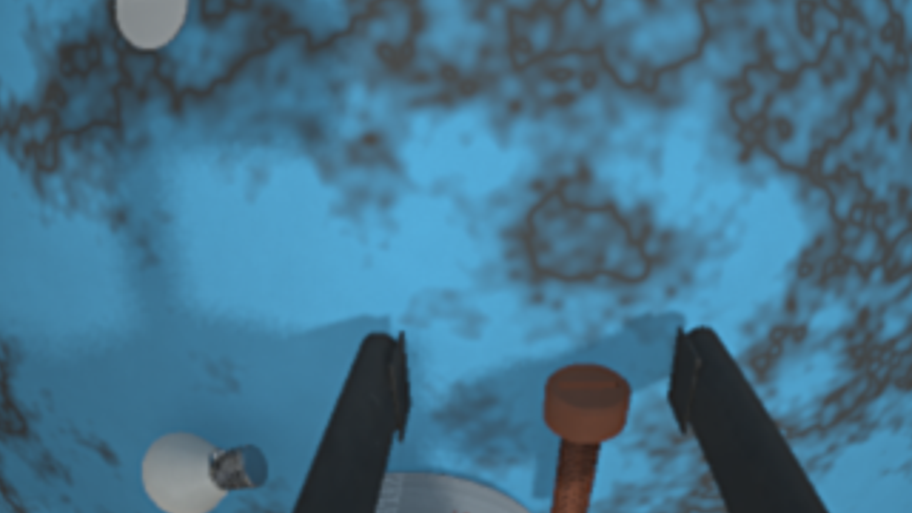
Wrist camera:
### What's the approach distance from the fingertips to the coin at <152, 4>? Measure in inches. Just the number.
0.3

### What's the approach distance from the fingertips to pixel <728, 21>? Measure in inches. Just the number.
0.4

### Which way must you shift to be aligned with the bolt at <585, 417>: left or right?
right

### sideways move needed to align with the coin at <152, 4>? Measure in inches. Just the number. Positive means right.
-3.8

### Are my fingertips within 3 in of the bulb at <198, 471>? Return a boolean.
False

